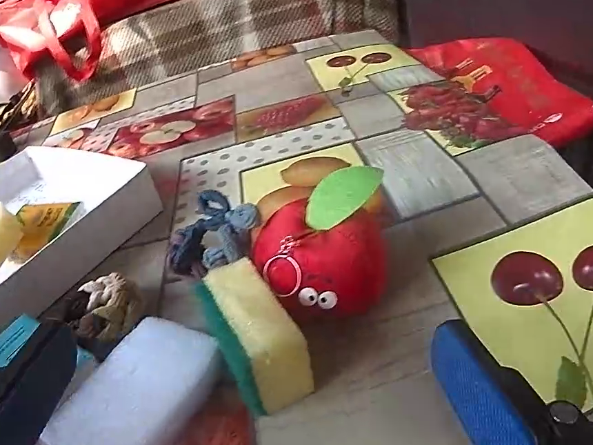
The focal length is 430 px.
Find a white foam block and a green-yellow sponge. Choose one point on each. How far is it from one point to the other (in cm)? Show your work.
White foam block: at (138, 401), depth ≈ 16.2 cm
Green-yellow sponge: at (267, 349), depth ≈ 15.1 cm
Difference in the image plane ≈ 6.2 cm
Depth difference = 16.2 - 15.1 = 1.1 cm
Total distance = sqrt(difference in the image plane^2 + depth difference^2) = sqrt(6.2^2 + 1.1^2) = 6.3 cm
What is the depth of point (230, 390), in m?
0.18
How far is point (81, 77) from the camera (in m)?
0.77
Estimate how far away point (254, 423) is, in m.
0.16
